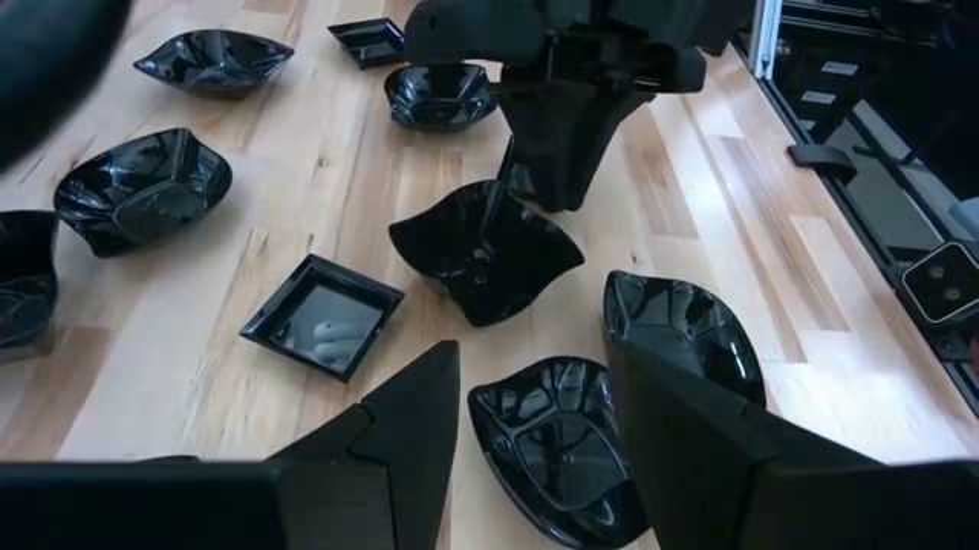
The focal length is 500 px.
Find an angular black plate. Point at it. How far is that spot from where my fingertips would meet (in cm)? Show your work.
Where the fingertips would meet: pixel (538, 366), depth: about 11.0 cm
Angular black plate: pixel (317, 323), depth: about 26.9 cm
Forward = object depth - fingertip depth = 26.9 - 11.0 = 15.9 cm
Right of the fingertips: about -10.5 cm
Down from the fingertips: about 0.5 cm
Total distance = sqrt(forward^2 + right^2 + down^2) = sqrt(15.9^2 + (-10.5)^2 + 0.5^2) = 19.1 cm
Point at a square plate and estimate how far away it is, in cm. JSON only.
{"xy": [372, 38], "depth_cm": 44.8}
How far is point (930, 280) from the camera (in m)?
0.33
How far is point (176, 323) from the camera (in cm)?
26.4
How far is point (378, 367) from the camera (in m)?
0.27
